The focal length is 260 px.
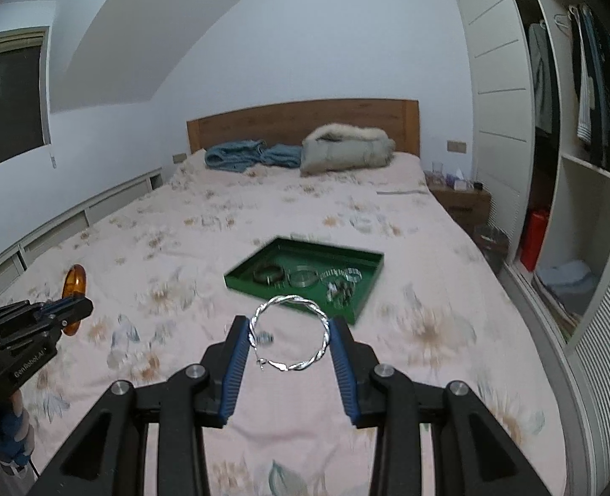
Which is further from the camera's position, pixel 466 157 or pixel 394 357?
pixel 466 157

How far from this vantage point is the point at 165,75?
5.598ft

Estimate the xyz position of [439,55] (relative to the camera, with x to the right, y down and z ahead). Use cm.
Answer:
(100.4, -140.5, 130.6)

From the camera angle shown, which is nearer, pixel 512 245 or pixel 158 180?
pixel 512 245

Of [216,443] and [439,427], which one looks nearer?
[439,427]

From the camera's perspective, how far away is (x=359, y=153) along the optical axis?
1332mm

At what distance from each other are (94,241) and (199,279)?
2.525ft

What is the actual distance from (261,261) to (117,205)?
1837 millimetres

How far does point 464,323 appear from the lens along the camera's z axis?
0.388m

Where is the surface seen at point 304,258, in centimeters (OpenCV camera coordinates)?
(0.0, 2.7, 64.9)

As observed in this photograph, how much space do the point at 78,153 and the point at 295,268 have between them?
1.892 m

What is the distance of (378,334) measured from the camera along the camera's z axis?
1.313 feet

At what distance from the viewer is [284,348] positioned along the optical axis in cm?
39.6

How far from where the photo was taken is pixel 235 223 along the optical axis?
893 millimetres

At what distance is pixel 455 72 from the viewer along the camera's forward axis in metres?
1.335

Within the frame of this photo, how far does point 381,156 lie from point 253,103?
110.7 centimetres

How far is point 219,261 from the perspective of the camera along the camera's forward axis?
657mm
